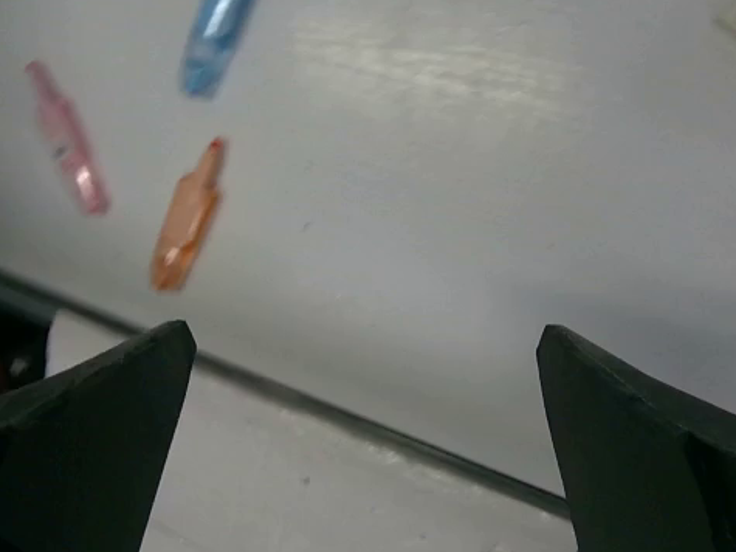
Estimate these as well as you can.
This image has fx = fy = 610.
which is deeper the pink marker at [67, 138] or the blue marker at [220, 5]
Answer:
the pink marker
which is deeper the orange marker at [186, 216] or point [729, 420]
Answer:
the orange marker at [186, 216]
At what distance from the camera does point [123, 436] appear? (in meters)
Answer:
0.115 m
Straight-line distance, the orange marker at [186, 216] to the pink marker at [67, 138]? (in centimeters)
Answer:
11.2 cm
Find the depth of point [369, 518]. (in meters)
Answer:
0.391 m
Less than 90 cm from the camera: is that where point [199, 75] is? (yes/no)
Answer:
yes
